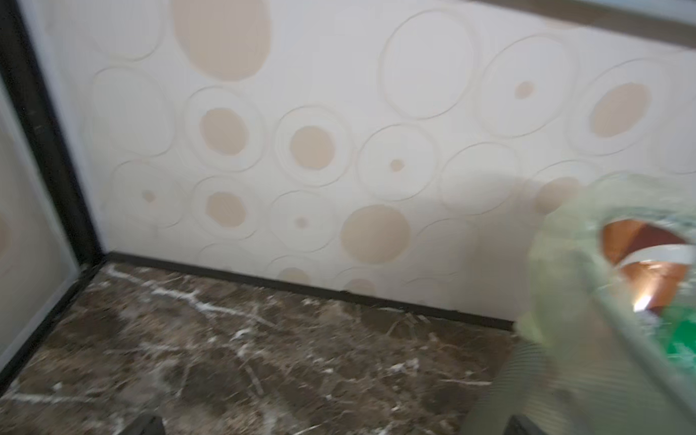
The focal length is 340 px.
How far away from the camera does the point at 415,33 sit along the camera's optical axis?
1.206 ft

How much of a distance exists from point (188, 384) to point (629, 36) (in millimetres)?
589

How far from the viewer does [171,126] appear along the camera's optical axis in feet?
1.394

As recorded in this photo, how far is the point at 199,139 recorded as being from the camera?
1.424 feet

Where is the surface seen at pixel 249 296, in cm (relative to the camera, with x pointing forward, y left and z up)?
(49.7, 15.0, -11.3)

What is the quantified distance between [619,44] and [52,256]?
741 mm

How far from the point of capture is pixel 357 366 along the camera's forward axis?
44.7 centimetres

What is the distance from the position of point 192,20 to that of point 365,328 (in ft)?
1.372

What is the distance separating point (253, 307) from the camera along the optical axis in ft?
1.590

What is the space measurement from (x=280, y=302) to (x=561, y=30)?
1.489 feet

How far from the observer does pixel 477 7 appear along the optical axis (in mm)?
354

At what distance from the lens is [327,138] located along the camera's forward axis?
0.433m

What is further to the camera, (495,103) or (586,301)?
(495,103)

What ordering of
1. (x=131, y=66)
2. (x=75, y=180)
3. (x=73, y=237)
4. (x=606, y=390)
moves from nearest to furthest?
(x=606, y=390) → (x=131, y=66) → (x=75, y=180) → (x=73, y=237)

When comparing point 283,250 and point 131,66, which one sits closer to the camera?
point 131,66

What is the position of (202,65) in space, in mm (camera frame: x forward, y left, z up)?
(385, 165, 158)

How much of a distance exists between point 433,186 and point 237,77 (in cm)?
27.8

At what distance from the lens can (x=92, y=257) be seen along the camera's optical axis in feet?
1.668

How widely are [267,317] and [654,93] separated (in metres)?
0.527

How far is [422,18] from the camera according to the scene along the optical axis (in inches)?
14.20

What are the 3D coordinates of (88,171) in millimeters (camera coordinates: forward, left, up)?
(457, 360, 58)

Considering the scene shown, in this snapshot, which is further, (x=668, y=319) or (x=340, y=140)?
(x=340, y=140)

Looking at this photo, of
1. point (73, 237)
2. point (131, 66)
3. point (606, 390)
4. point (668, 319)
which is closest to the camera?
point (606, 390)
